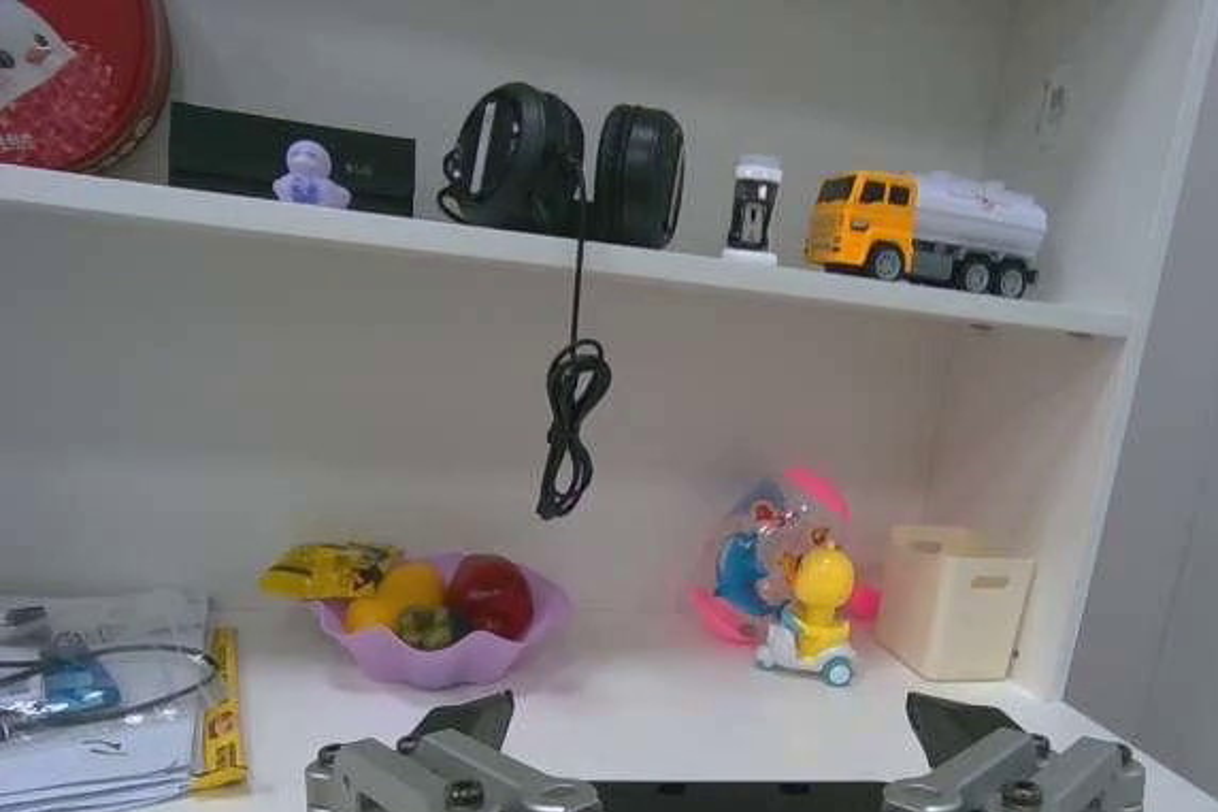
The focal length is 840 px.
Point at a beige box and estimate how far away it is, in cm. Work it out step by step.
Pixel: (952, 604)
Endpoints: (887, 591), (1022, 621)
Size in pixels = √((1022 − 887)² + (621 − 591)²) = 138 px
Actual size ≈ 12.5 cm
Depth = focal length × actual size / size in pixels = 840 × 12.5 / 138 = 76.1 cm
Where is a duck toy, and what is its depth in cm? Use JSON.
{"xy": [808, 608], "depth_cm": 73.5}
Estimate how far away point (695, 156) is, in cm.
77.5
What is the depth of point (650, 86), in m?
0.742
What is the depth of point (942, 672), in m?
0.763
